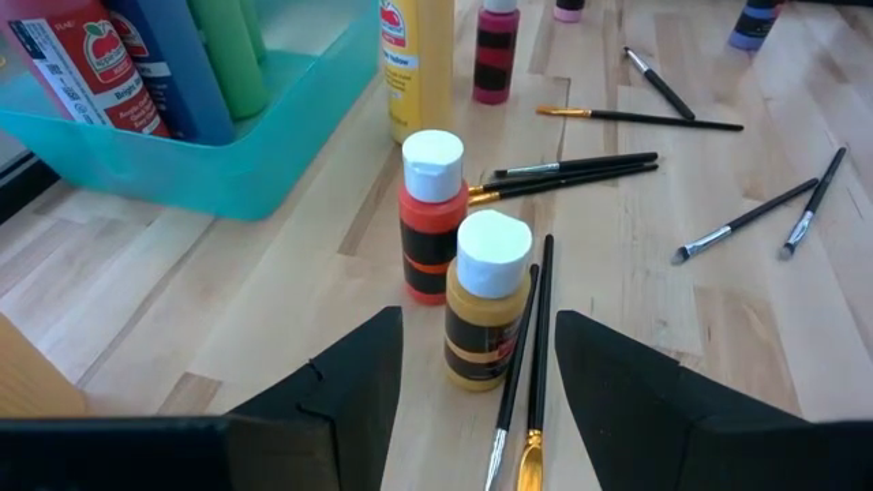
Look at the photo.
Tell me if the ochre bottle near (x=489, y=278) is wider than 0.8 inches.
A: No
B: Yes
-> B
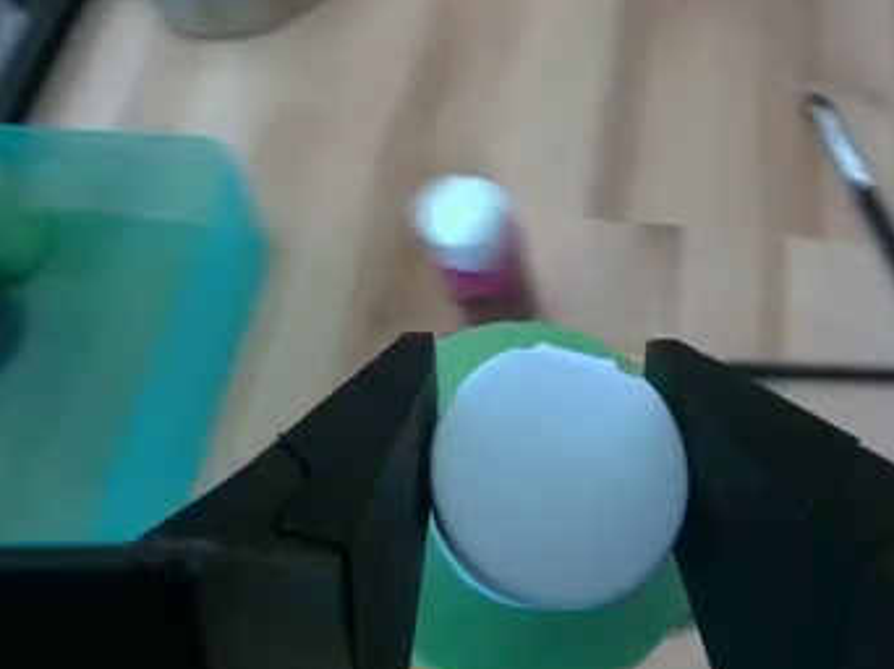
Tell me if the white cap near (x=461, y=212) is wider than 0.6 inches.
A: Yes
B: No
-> A
